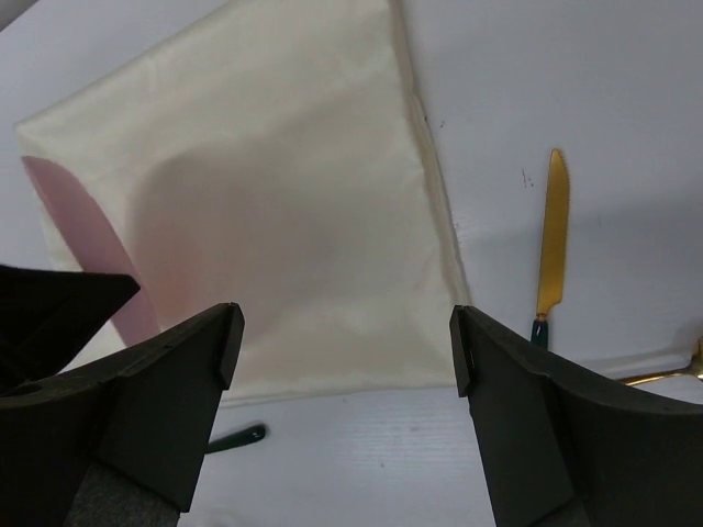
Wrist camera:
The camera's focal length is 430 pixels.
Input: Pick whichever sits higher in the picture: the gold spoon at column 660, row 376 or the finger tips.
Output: The finger tips.
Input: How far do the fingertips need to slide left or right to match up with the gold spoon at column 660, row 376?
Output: Right 19.9 cm.
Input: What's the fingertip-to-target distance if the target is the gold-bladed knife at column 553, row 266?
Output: 20.2 cm.
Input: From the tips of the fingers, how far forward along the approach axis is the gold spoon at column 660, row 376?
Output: 4.0 cm.
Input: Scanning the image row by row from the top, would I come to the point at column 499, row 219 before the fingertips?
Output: Yes.
